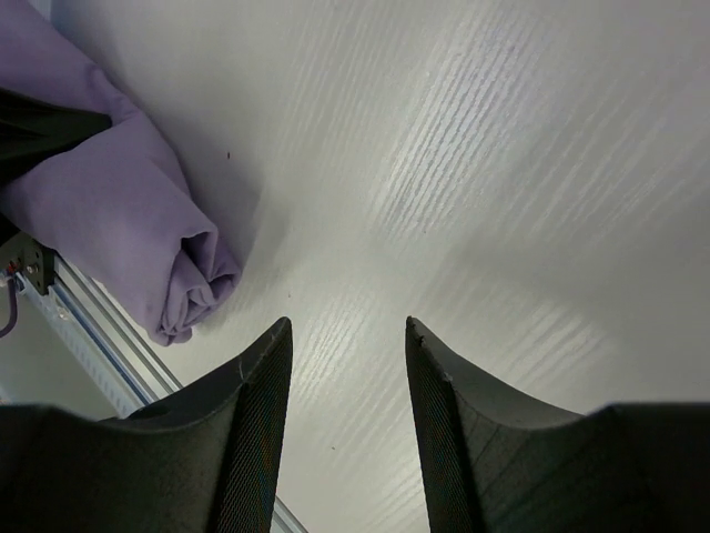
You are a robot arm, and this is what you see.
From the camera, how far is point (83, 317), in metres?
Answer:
About 0.424 metres from the camera.
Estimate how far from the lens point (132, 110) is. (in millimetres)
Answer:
Approximately 253 millimetres.
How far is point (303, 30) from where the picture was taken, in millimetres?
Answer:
Approximately 183 millimetres.
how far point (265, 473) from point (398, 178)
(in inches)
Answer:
4.8 inches
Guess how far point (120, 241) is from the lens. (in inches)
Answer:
I'd say 8.2 inches.
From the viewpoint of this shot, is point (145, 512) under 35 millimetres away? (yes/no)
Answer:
no
